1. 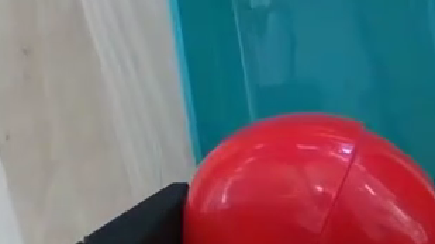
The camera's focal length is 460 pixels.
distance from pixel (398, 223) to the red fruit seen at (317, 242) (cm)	1.4
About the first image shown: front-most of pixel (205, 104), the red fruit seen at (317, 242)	red fruit seen at (317, 242)
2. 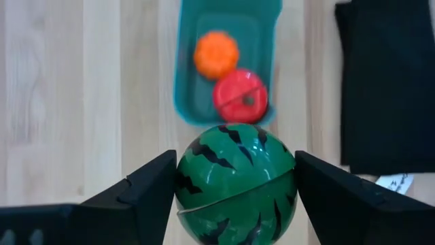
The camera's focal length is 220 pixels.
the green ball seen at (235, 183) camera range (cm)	7.9
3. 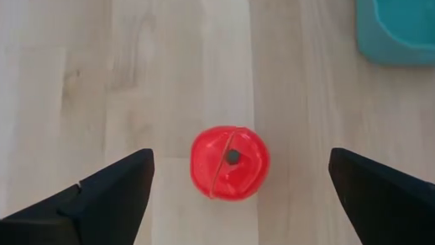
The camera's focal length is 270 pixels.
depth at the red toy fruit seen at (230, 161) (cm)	18.8
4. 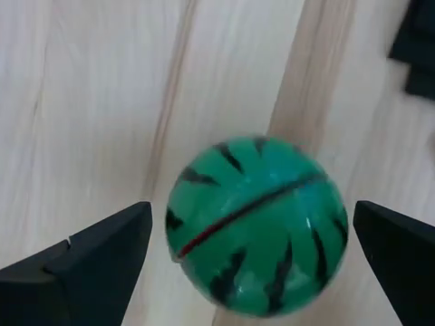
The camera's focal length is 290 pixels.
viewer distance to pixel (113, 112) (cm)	12.1
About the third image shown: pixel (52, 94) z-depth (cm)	26.0
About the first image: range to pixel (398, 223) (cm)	7.3
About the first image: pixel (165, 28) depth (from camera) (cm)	17.5
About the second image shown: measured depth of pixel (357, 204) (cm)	6.4
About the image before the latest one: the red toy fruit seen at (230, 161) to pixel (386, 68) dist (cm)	15.8
